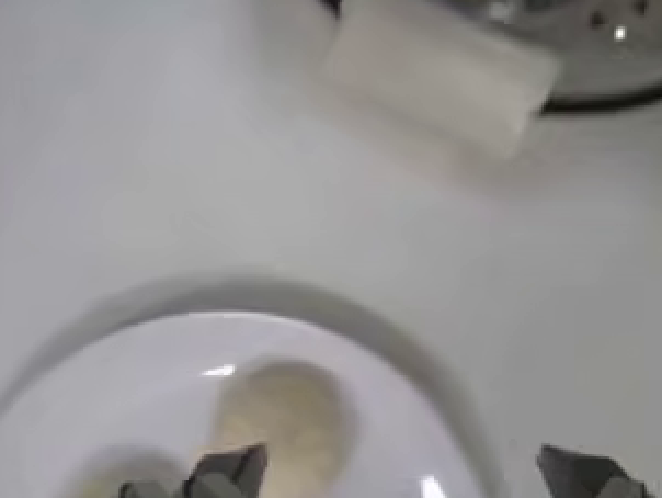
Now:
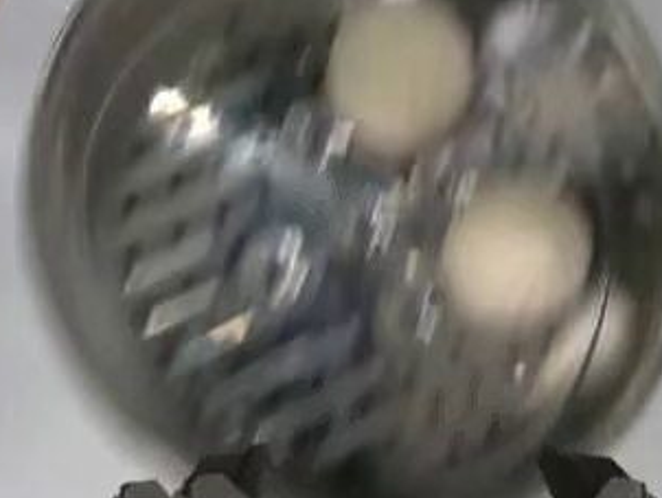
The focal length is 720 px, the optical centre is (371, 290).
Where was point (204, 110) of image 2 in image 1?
out of view
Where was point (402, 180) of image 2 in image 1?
out of view
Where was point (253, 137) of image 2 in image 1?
out of view
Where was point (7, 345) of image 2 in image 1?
out of view
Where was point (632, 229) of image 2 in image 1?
out of view
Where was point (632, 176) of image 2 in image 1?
out of view
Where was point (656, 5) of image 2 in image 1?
out of view
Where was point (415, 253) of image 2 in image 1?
out of view
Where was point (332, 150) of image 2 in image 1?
out of view
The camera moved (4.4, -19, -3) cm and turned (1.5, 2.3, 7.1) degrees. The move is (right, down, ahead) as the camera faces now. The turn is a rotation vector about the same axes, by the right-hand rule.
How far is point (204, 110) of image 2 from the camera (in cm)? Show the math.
Match in image 1: out of view, so can't triangulate
Depth by eye: about 36.6 cm
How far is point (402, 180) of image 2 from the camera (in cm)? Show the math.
Match in image 1: out of view, so can't triangulate
Depth by eye: about 37.7 cm
